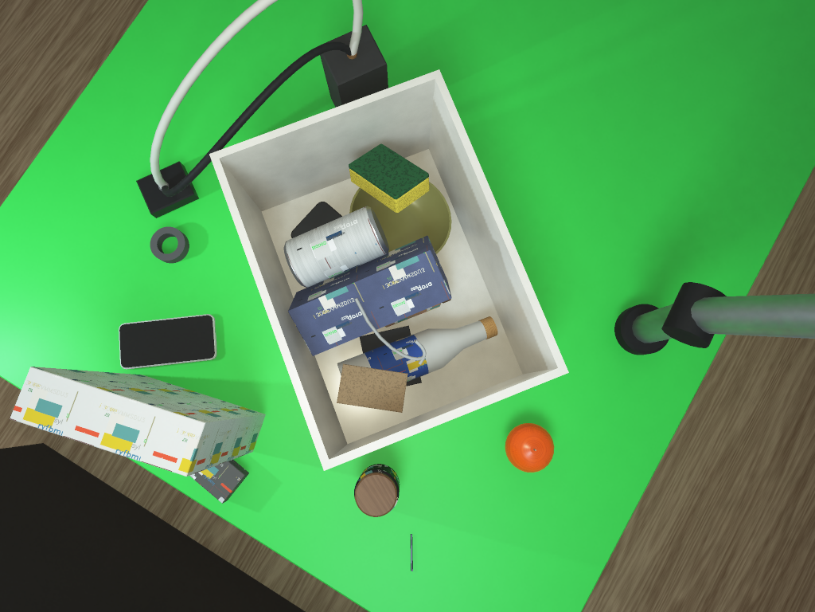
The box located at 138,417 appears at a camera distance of sixty-four centimetres.
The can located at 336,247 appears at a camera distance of seventy-six centimetres.
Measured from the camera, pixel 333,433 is eighty centimetres away.
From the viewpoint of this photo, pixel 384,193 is eighty centimetres away.
